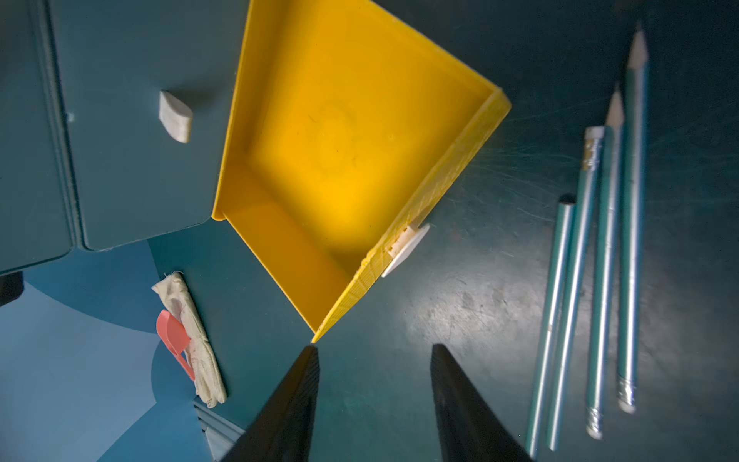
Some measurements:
estimated depth of the pencils seen at column 607, row 256 = 13.5 centimetres
depth to the pale cloth seen at column 196, row 342 = 48.4 centimetres
the spot at pixel column 174, row 118/the spot at pixel column 328, row 320 closer to camera = the spot at pixel column 174, row 118
more distant: the spot at pixel column 620, row 17 or the spot at pixel column 194, row 185 = the spot at pixel column 194, row 185
